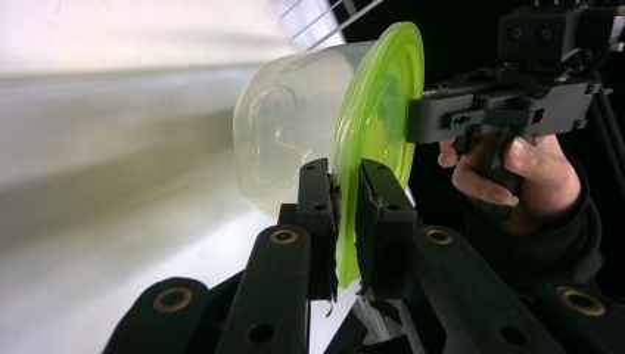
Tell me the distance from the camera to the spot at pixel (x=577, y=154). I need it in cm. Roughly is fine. around 94 centimetres
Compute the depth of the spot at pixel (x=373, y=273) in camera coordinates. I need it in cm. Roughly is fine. around 8 centimetres
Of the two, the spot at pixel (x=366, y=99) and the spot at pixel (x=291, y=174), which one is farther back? the spot at pixel (x=291, y=174)
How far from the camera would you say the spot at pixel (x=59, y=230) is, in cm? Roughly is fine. around 15 centimetres
